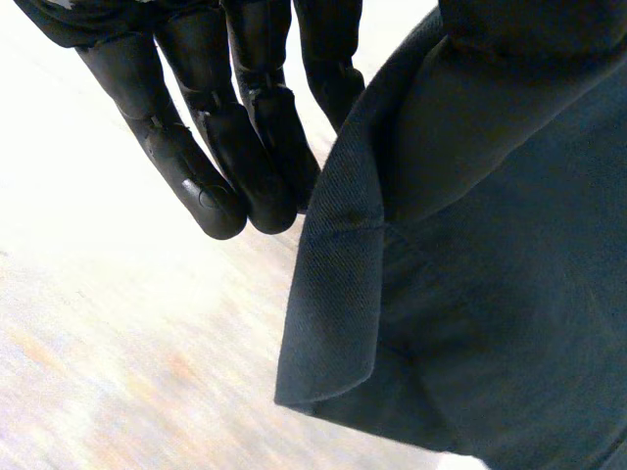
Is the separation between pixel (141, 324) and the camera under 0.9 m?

yes

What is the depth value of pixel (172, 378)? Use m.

0.547 m

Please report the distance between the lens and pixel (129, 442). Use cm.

52.1 cm

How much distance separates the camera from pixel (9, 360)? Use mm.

527 mm

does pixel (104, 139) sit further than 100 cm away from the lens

no

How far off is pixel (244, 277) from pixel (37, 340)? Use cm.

30.0 cm

